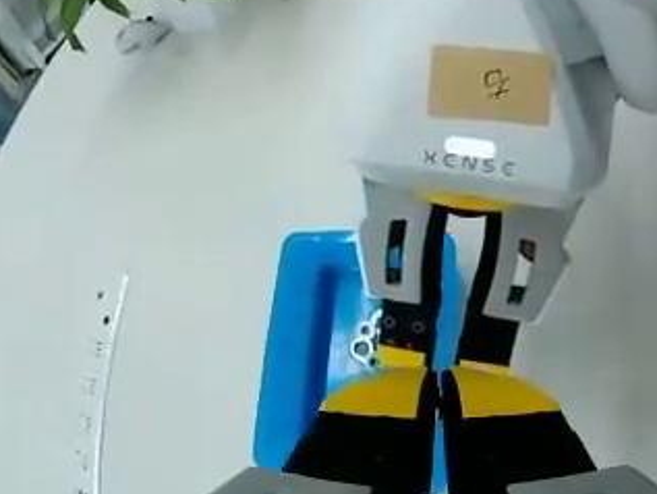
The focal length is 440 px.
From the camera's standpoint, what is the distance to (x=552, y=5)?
0.072 meters

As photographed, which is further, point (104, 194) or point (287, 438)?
point (104, 194)

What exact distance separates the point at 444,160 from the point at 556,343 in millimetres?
240

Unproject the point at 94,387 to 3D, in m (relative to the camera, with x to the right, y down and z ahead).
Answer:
(-0.253, 0.153, 0.400)

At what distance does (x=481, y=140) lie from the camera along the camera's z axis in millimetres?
81

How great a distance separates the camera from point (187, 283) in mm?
405

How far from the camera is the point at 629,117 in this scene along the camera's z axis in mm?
303

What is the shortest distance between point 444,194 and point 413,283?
0.077m

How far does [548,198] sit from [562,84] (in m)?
0.024

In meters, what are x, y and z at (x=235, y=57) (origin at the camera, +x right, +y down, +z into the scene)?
(-0.133, -0.241, 0.534)

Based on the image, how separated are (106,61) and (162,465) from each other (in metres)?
0.682

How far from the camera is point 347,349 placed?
321mm

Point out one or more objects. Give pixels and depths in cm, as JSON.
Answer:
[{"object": "container", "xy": [307, 358], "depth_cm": 32.2}]

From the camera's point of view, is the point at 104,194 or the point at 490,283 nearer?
the point at 490,283

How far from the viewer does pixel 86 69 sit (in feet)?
2.373

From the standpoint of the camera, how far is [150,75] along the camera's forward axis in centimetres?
59.9

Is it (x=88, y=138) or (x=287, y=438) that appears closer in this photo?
(x=287, y=438)

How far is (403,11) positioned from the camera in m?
0.085
